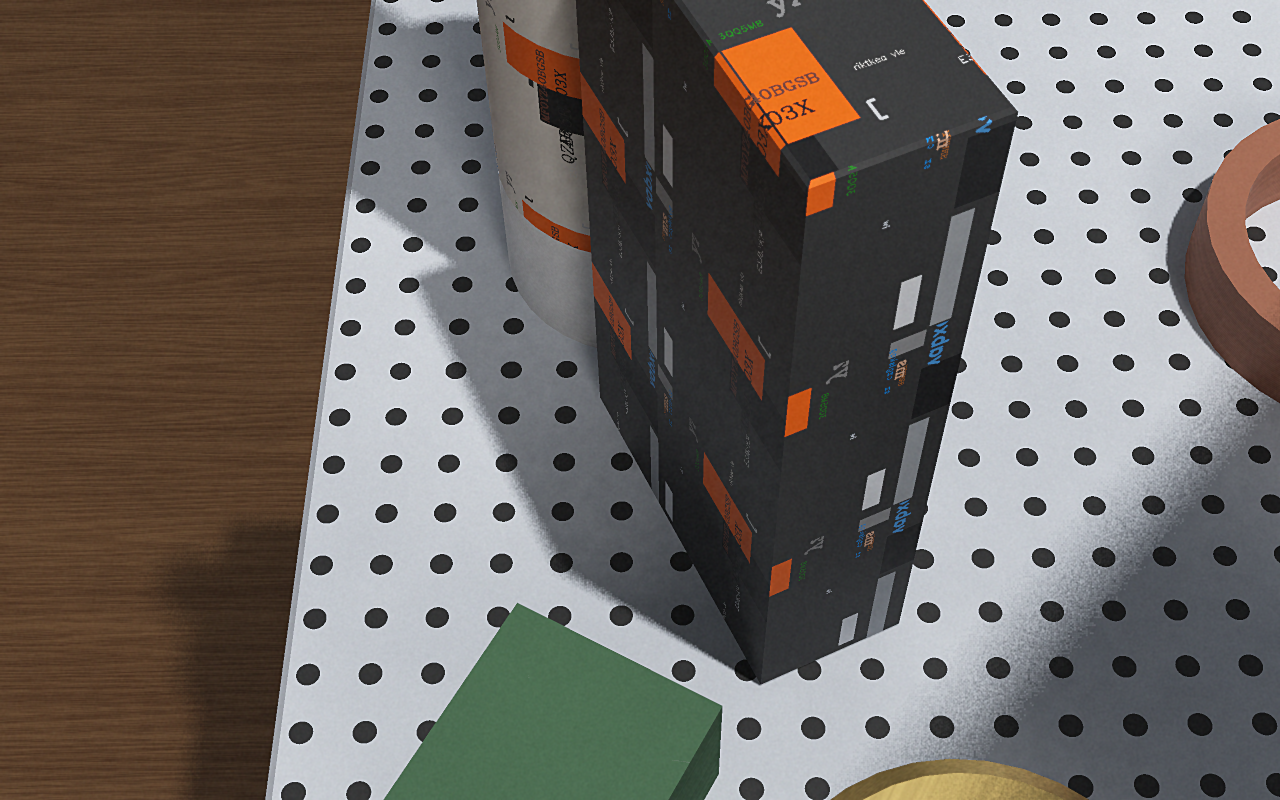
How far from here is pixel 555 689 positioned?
1.175ft

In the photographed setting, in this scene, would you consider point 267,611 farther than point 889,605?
Yes

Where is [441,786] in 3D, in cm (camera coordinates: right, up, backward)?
(-4.1, -8.0, -34.6)

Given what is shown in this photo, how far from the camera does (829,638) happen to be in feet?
1.293

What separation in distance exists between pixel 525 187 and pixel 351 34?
1396mm

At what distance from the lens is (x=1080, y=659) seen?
1.314 ft

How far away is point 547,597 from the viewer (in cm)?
41.3

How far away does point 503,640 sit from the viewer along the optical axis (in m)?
0.365

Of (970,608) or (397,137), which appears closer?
(970,608)

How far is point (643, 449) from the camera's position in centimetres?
42.1

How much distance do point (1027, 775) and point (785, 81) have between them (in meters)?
0.115

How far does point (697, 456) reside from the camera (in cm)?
37.5

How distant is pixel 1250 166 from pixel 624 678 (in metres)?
0.233

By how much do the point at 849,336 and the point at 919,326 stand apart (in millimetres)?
16

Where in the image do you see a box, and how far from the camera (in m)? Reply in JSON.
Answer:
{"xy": [787, 287], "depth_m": 0.281}

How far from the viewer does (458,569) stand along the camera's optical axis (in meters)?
0.418

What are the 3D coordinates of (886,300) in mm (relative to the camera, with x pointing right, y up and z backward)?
(43, 17, -291)

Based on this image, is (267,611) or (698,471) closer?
(698,471)
